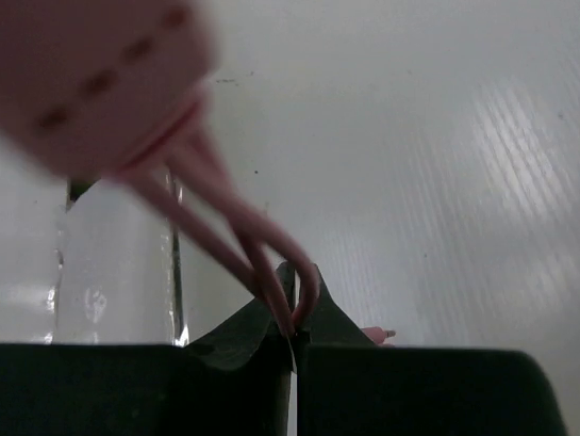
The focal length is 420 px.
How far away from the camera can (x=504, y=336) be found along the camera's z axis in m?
0.19

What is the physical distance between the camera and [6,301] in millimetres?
446

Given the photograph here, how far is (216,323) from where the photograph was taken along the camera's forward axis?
0.935ft

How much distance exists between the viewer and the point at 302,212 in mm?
269

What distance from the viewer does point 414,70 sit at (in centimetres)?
25.1

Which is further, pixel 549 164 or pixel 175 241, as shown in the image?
pixel 175 241

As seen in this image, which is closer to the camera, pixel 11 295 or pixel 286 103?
pixel 286 103

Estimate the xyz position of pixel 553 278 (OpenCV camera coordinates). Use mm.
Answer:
(120, 28, 182)

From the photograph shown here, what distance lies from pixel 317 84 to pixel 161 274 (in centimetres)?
18.2

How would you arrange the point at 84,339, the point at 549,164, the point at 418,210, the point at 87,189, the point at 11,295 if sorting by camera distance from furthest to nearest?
1. the point at 11,295
2. the point at 87,189
3. the point at 84,339
4. the point at 418,210
5. the point at 549,164

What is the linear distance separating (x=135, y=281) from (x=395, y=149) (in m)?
0.22

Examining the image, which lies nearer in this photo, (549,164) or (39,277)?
(549,164)

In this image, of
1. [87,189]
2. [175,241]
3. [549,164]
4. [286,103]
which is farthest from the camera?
[87,189]

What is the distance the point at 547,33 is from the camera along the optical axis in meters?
0.21

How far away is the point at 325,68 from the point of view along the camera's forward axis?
292 mm

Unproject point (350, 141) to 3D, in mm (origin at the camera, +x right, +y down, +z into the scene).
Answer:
(39, -49, 264)

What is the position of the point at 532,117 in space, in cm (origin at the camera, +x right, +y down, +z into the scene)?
(12.4, -5.1, 20.5)

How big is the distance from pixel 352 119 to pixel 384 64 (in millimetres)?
41

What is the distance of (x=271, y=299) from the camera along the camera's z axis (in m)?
0.10

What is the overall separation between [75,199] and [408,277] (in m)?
0.35

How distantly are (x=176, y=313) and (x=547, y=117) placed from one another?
0.26 meters

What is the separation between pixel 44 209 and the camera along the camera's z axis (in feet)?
1.49
